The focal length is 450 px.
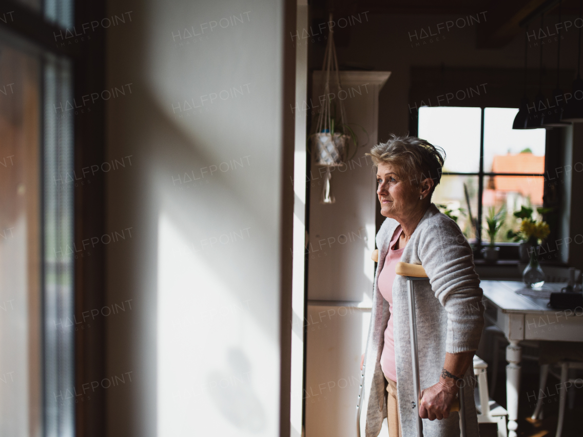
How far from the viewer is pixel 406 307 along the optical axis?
1.52m

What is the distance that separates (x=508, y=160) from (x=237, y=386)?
399cm

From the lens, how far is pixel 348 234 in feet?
8.41

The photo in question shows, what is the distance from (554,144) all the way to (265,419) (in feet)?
13.7

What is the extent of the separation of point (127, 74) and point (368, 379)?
1.38 metres

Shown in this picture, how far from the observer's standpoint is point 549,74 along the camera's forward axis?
158 inches

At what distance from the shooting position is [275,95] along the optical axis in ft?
2.88

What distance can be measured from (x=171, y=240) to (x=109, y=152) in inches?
8.5

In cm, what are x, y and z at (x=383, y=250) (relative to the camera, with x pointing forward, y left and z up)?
(176, -36, -12)

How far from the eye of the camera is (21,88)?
0.97m

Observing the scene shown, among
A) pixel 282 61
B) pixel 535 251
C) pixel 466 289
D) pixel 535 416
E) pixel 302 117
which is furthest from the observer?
pixel 535 251

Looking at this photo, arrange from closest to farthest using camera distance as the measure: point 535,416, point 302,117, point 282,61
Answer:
point 282,61 → point 302,117 → point 535,416

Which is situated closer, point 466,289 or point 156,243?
point 156,243

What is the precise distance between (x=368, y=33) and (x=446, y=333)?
128 inches

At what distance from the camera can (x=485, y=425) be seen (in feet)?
8.19

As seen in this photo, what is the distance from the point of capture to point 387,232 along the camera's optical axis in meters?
1.81

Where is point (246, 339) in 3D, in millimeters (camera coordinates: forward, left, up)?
(918, 93, -248)

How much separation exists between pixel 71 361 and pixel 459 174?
389 cm

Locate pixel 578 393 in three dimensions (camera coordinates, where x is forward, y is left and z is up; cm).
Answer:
(343, -218, -133)

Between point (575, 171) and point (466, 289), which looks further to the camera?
point (575, 171)

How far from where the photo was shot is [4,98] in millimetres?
930

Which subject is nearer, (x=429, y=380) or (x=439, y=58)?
(x=429, y=380)

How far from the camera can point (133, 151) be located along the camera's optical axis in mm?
890
